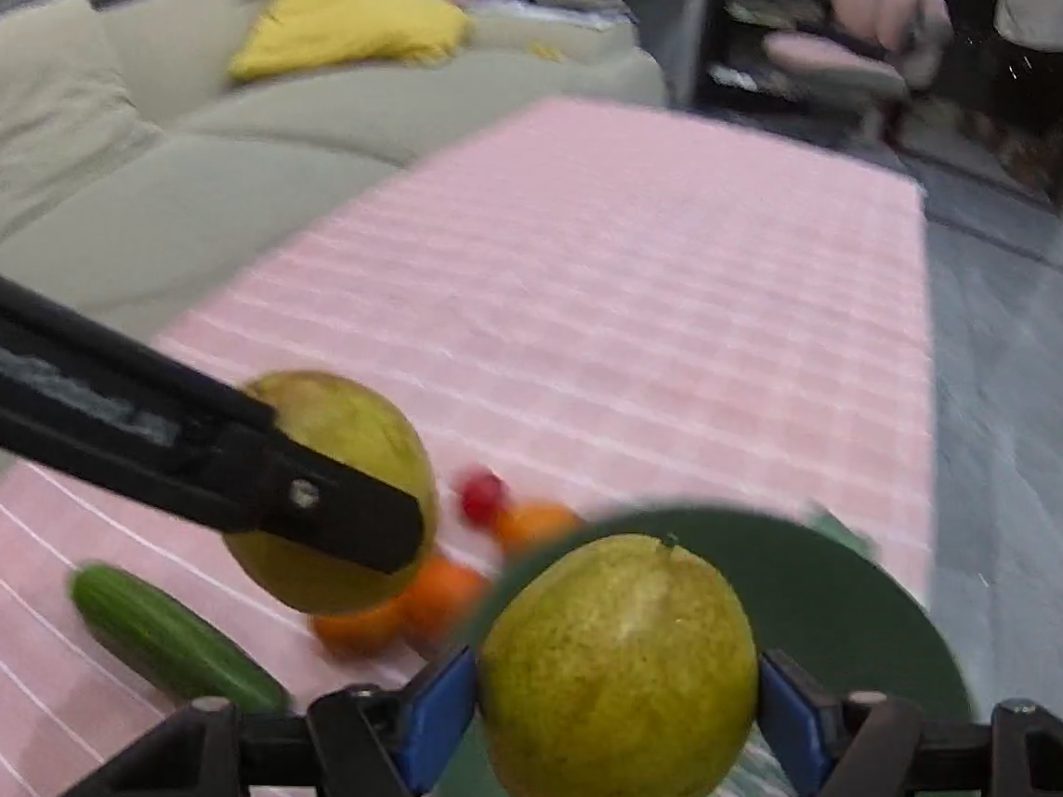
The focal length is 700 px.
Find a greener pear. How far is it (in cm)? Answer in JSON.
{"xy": [618, 671], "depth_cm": 11.2}
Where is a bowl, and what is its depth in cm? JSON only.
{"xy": [869, 615], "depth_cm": 28.6}
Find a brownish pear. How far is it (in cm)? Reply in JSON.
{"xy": [348, 438], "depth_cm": 14.7}
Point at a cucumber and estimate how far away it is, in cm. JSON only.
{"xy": [172, 643], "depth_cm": 26.7}
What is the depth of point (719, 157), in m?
0.882
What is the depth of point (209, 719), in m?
0.077
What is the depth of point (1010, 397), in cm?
131.3
